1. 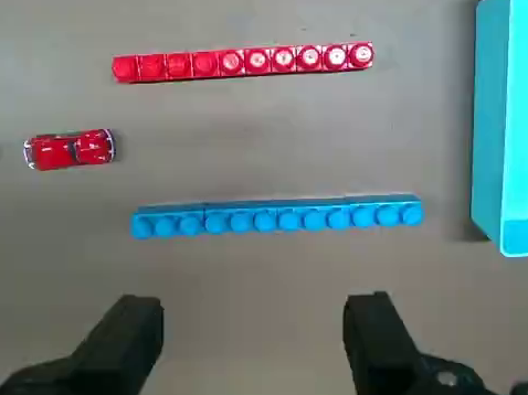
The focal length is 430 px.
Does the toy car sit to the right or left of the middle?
left
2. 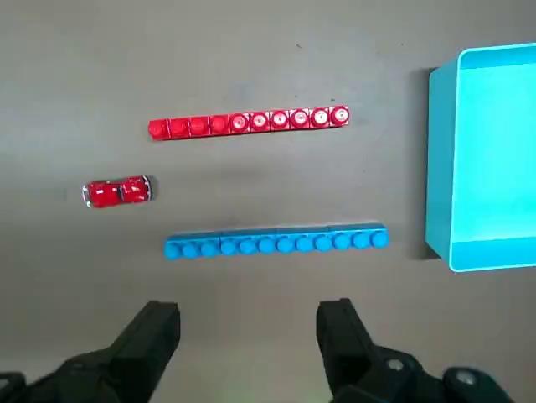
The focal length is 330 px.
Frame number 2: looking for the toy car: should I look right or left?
left
